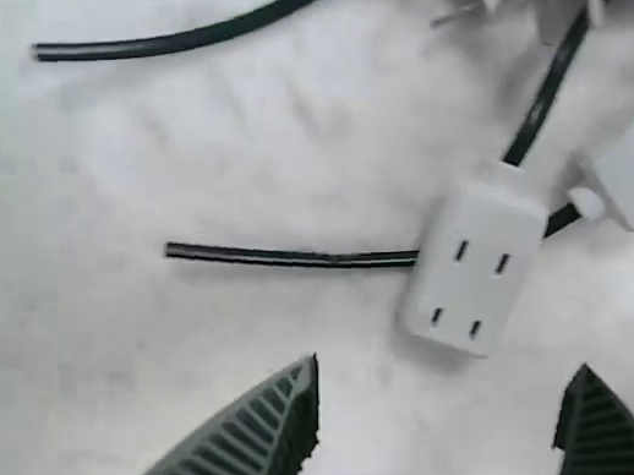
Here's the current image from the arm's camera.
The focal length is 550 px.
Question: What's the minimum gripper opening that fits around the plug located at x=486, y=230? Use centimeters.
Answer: 3.1

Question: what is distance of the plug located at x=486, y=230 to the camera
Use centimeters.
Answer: 15.8

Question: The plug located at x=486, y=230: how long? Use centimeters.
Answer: 5.7

